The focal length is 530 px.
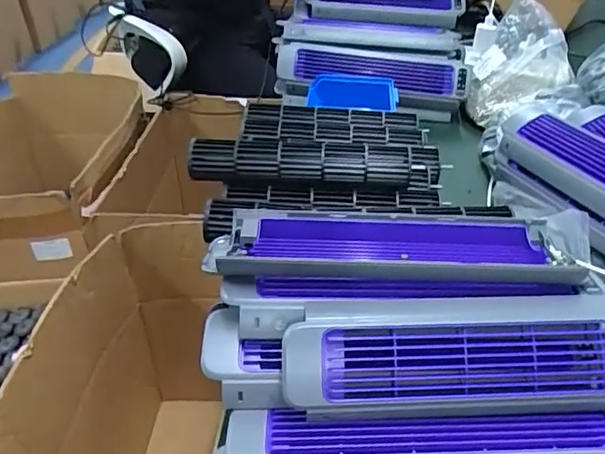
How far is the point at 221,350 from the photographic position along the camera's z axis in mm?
392

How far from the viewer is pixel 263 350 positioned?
38.8 centimetres

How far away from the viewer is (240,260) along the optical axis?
38.4 cm

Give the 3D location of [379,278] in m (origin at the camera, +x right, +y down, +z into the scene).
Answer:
(0.057, 0.038, 0.390)

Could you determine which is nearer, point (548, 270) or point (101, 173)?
point (548, 270)

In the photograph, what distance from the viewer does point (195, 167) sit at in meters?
0.542

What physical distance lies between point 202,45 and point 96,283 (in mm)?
622

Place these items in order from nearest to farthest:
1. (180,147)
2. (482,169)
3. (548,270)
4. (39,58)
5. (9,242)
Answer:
(548,270)
(482,169)
(9,242)
(180,147)
(39,58)

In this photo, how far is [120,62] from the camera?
1.728m

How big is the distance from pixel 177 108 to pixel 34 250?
1.345 ft

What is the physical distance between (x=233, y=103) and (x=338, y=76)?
0.486m

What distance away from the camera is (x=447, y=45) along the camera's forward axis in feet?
2.730

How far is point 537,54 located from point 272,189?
0.504 m

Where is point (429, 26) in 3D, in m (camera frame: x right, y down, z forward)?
(0.218, -0.344, 0.889)

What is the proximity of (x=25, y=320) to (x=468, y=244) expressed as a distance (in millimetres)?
958

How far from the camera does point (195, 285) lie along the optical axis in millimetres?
999

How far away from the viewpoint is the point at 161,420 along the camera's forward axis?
3.776ft

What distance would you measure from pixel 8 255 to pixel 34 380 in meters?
0.400

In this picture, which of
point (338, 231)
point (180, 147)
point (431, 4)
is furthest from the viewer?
point (180, 147)

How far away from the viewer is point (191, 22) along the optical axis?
45.94 inches

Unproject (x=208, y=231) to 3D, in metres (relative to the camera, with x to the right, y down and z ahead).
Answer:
(-0.091, 0.004, 0.518)

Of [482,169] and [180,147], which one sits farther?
[180,147]
